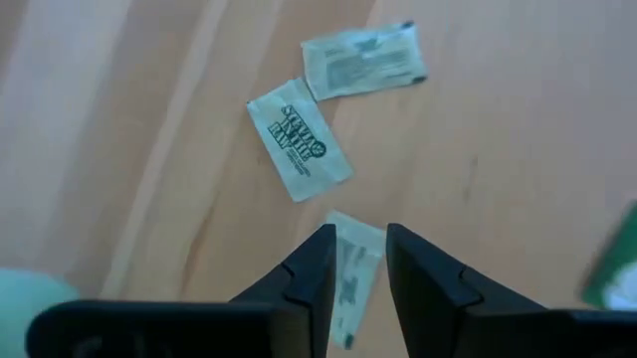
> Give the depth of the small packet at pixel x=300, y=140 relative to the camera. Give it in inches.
7
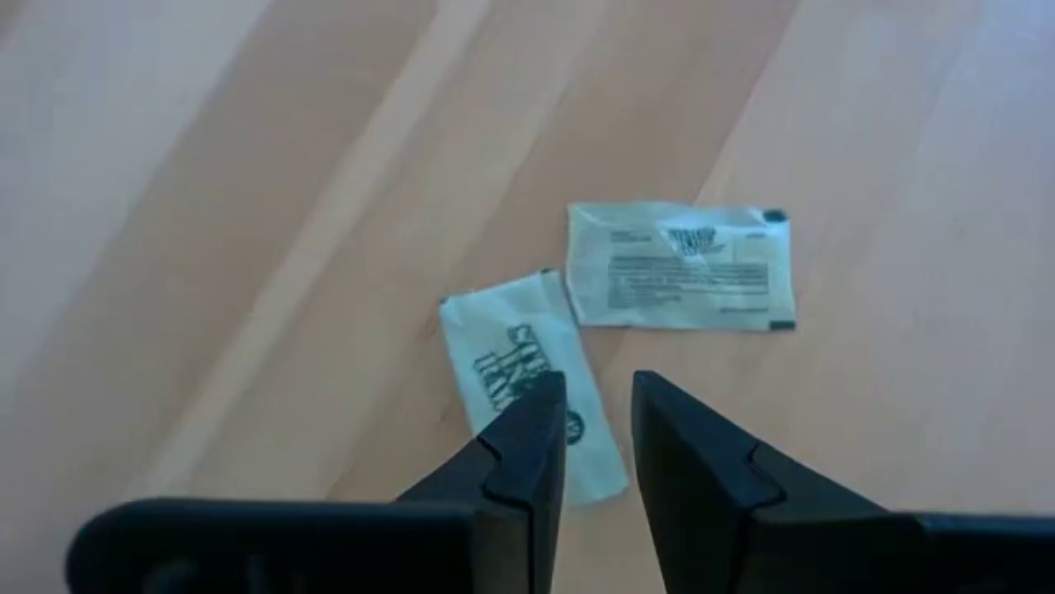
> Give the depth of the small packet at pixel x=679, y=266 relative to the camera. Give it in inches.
6
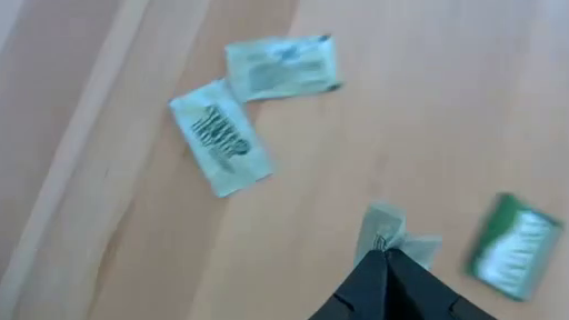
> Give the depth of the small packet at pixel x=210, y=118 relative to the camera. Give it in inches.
8
